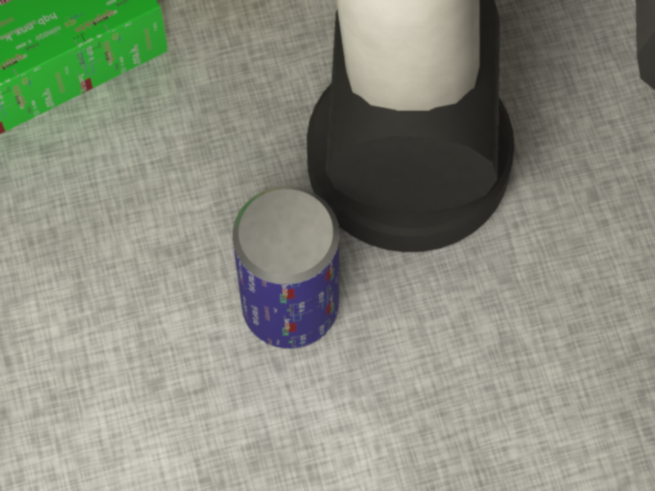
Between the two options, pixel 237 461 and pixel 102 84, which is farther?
pixel 102 84

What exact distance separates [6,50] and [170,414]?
27.5 centimetres

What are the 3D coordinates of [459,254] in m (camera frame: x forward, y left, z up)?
(1.173, -0.091, -0.006)

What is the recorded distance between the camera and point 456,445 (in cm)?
111.8

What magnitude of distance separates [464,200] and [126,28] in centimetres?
26.7

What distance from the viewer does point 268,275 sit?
1.037 m

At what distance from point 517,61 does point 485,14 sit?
5.53 inches

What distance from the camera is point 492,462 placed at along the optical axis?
1.113m

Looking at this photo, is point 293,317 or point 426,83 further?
point 293,317

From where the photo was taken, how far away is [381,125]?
1.048 m

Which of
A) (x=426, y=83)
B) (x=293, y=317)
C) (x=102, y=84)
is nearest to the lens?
(x=426, y=83)

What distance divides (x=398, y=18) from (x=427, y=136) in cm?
11.0

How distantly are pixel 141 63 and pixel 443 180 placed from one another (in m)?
0.267

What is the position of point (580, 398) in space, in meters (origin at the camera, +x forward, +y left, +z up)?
(1.131, -0.168, -0.102)

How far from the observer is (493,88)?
3.566ft

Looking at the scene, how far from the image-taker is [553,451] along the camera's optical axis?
1116 mm

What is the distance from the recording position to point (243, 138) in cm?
121.0

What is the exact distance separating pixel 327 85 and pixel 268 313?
0.704ft

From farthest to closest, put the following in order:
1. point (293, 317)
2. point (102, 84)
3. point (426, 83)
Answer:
point (102, 84) > point (293, 317) > point (426, 83)

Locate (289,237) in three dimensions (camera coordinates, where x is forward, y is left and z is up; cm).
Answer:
(104.5, 2.3, 0.5)

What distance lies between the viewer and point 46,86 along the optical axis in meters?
1.190

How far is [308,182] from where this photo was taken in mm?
1196
